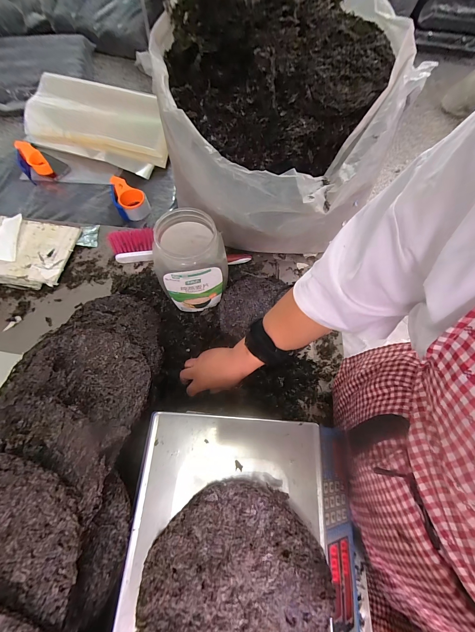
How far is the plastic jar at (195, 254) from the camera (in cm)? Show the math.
Endpoints: (190, 208), (190, 312)
Physical size ≈ 22.2 cm
Size in pixels = 312 − 208 = 104 px
Focal length ≈ 260 px
Depth = focal length × physical size ÷ size in pixels = 260 × 22.2 ÷ 104 = 55.5 cm
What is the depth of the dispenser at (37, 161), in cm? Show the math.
Endpoints: (16, 140), (43, 177)
Physical size ≈ 15.8 cm
Size in pixels = √((43 − 16)² + (177 − 140)²) = 46 px
Depth = focal length × physical size ÷ size in pixels = 260 × 15.8 ÷ 46 = 89.3 cm
